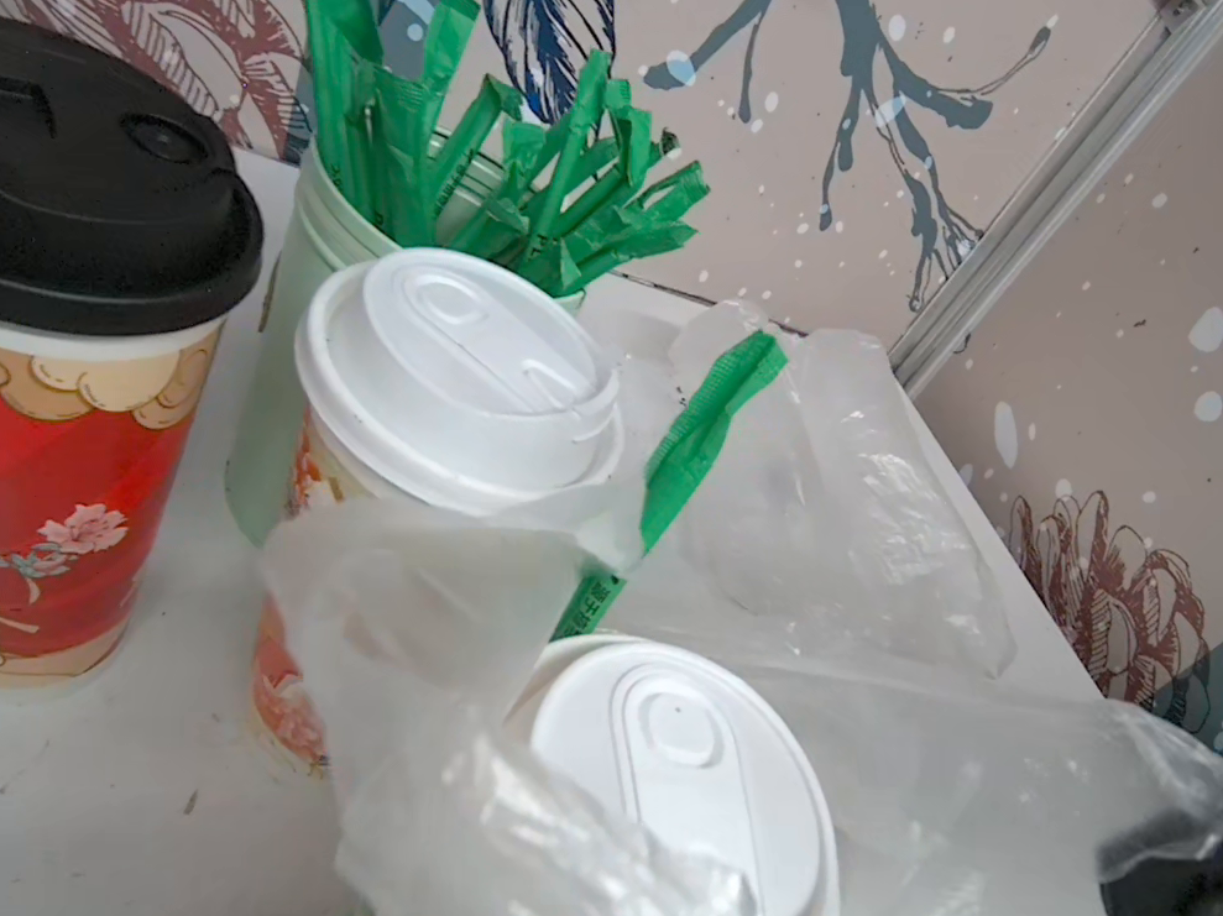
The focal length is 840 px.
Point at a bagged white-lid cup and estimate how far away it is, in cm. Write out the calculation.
Location: (455, 375)
Edge pixels: (311, 304), (615, 465)
Apparent span = √((615 - 311)² + (465 - 304)²) = 344 px
Real span ≈ 8.5 cm
Distance from the camera = focal length × real span / apparent span = 840 × 8.5 / 344 = 20.8 cm
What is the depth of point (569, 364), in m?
0.235
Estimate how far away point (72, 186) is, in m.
0.173
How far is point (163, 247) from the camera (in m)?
0.184
